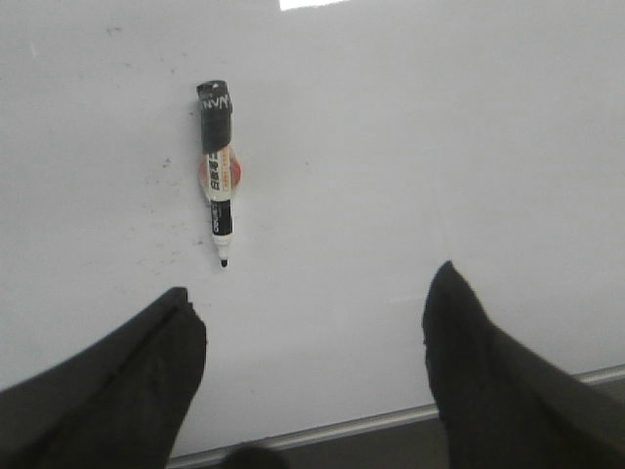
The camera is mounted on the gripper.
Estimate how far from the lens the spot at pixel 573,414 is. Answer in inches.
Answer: 2.6
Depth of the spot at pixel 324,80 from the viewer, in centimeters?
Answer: 33.8
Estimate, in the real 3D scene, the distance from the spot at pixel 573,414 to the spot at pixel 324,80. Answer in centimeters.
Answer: 29.8
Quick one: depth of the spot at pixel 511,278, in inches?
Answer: 16.5
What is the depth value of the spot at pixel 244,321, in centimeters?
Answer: 40.5
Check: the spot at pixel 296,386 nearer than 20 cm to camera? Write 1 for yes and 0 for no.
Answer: 0
